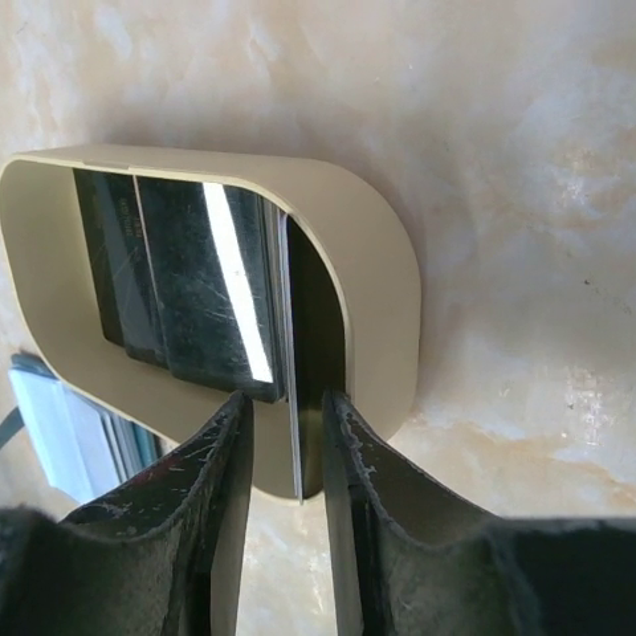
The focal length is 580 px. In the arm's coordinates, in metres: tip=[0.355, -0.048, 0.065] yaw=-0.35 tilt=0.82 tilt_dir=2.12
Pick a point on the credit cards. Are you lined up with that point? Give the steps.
Credit cards: pixel (290, 333)
Going straight down, the gripper lands at: (340, 369)
Error right in the image ≈ -0.013 m
Error up in the image ≈ 0.010 m
Image right, in the arm's axes = (cos(yaw), sin(yaw)) = (cos(-0.35), sin(-0.35)) = (0.939, -0.343)
Image up, in the arm's axes = (-sin(yaw), cos(yaw)) = (0.343, 0.939)
Move = error right × image right + error up × image up = -0.013 × (0.939, -0.343) + 0.010 × (0.343, 0.939) = (-0.009, 0.014) m
New position = tip + move = (0.355, -0.048) + (-0.009, 0.014) = (0.346, -0.034) m
Distance to move = √((-0.009)² + 0.014²) = 0.017 m
Lined up (within 0.02 m)? 0.017 < 0.02, so yes
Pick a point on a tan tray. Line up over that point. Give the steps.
Tan tray: pixel (378, 265)
Going straight down, the gripper lands at: (340, 369)
Error right in the image ≈ 0.010 m
Error up in the image ≈ 0.032 m
Image right, in the arm's axes = (cos(yaw), sin(yaw)) = (cos(-0.35), sin(-0.35)) = (0.939, -0.343)
Image up, in the arm's axes = (-sin(yaw), cos(yaw)) = (0.343, 0.939)
Move = error right × image right + error up × image up = 0.010 × (0.939, -0.343) + 0.032 × (0.343, 0.939) = (0.020, 0.027) m
New position = tip + move = (0.355, -0.048) + (0.020, 0.027) = (0.375, -0.021) m
Distance to move = √(0.020² + 0.027²) = 0.034 m
Lined up before moving (within 0.02 m)? 0.034 ≥ 0.02, so no
